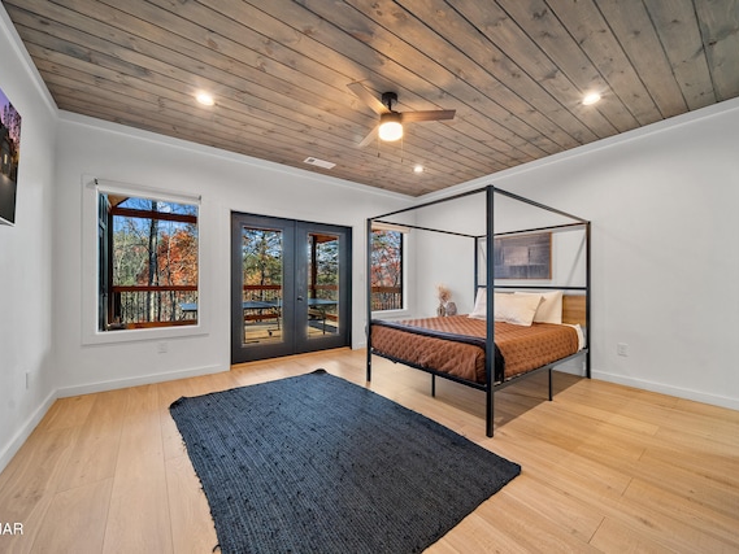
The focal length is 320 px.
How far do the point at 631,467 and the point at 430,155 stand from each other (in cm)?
329

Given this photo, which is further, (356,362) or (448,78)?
(356,362)

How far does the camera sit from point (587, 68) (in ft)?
7.10

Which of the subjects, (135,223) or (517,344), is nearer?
(517,344)

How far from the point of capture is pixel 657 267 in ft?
9.72

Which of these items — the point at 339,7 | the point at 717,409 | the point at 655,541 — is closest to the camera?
the point at 655,541

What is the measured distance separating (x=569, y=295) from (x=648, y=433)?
1.69 m

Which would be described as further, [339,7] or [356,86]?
[356,86]

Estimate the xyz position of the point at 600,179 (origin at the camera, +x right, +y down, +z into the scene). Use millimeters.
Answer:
(2498, -1049, 3358)

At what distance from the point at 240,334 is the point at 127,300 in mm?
1217

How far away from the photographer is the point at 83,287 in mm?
3076

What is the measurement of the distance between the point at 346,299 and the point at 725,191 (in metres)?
4.20

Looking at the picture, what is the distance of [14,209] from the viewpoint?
201cm

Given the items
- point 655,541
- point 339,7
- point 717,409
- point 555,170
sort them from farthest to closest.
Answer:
point 555,170 > point 717,409 > point 339,7 > point 655,541

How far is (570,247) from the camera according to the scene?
3.61 m

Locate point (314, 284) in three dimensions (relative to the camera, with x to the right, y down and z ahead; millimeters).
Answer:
(-781, 115, 4676)

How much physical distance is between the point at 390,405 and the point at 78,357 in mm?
2906

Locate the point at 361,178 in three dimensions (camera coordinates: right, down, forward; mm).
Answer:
(-104, -1452, 4718)

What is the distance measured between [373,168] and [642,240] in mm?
3084

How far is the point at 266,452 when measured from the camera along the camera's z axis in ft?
6.71

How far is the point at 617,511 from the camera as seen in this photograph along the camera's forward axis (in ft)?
4.84

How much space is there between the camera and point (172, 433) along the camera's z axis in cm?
231

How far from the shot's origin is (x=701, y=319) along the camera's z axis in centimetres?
272
